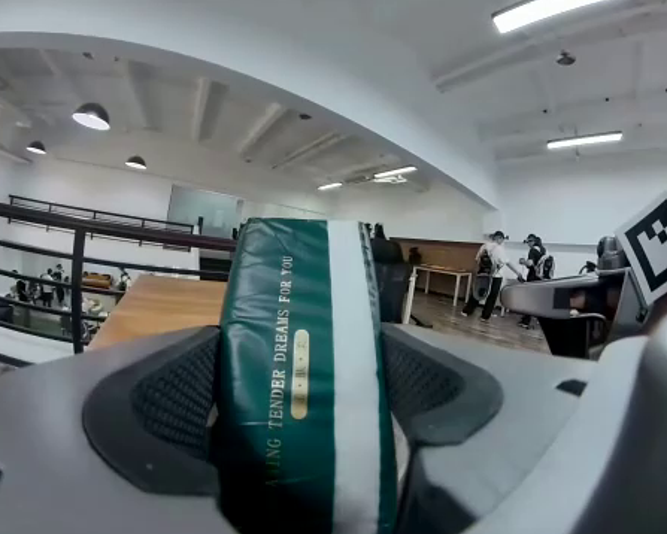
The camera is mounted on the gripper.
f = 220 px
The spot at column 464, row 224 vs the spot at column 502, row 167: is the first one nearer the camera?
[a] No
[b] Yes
[a]
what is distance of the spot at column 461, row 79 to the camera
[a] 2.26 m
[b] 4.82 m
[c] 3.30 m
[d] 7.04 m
[a]
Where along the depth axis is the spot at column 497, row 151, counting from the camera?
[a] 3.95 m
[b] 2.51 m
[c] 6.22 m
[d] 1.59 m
[a]
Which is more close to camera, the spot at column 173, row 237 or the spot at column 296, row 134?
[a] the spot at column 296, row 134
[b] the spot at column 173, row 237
[b]
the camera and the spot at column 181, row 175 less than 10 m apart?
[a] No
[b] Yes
[b]
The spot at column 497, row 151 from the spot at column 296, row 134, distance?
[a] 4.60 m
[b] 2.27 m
[a]
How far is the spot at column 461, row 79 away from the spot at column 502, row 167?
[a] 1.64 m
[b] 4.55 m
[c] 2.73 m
[c]
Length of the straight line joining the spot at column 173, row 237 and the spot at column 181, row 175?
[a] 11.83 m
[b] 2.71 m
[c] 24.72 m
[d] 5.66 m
[d]
